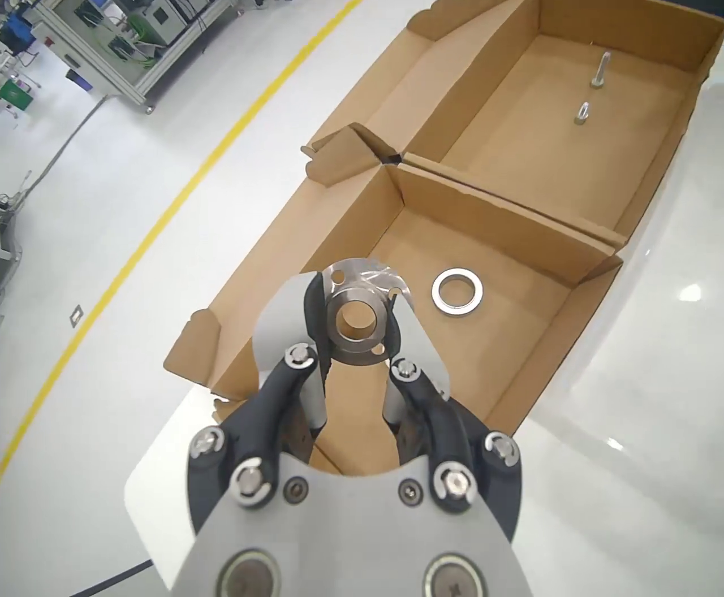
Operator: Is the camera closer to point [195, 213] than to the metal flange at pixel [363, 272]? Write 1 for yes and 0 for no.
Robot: 0
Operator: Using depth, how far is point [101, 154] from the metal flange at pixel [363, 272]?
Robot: 3.24 meters
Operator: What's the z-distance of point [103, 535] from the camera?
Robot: 1.14 meters
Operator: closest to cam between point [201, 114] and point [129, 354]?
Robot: Point [129, 354]
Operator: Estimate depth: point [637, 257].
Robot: 0.24 meters
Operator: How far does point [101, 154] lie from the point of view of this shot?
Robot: 2.17 meters
